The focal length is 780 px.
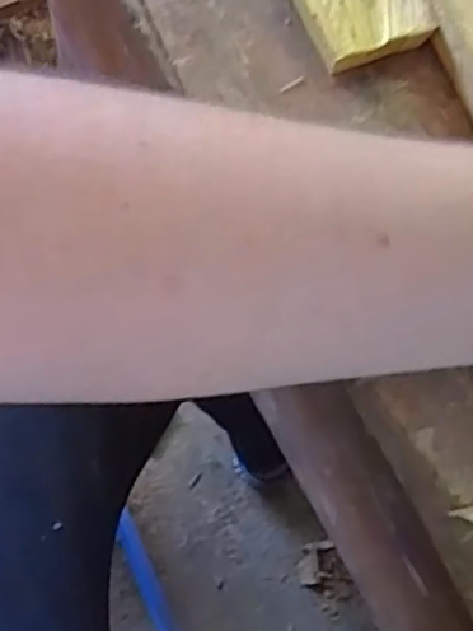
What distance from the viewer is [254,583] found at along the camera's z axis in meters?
0.896

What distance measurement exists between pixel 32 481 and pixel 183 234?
0.233 meters

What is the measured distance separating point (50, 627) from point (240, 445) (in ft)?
1.454

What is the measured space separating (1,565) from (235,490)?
22.37 inches

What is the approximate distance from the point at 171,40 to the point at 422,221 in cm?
13.4

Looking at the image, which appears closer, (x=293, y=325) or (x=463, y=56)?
(x=293, y=325)

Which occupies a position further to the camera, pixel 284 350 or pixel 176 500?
pixel 176 500

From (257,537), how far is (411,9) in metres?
0.739

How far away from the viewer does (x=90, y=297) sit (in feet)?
0.577

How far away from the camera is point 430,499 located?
0.796ft

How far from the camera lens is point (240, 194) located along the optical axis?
0.587ft

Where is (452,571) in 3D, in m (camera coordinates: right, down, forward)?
(0.066, 0.079, 0.242)

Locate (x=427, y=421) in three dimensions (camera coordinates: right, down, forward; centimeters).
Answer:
(5.9, 3.3, 24.4)

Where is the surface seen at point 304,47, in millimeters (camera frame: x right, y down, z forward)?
(24, -93, 268)

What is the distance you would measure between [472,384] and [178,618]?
0.731 meters

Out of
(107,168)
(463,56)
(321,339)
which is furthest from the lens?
(463,56)

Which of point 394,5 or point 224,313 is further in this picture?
point 394,5

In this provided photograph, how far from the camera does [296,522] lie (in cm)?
90.4

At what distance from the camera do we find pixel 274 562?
90.0cm

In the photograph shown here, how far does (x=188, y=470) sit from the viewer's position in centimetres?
91.5

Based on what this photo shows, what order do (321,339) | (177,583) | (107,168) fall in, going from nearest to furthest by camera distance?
(107,168), (321,339), (177,583)

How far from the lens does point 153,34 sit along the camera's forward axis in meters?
0.270

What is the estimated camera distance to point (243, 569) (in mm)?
901
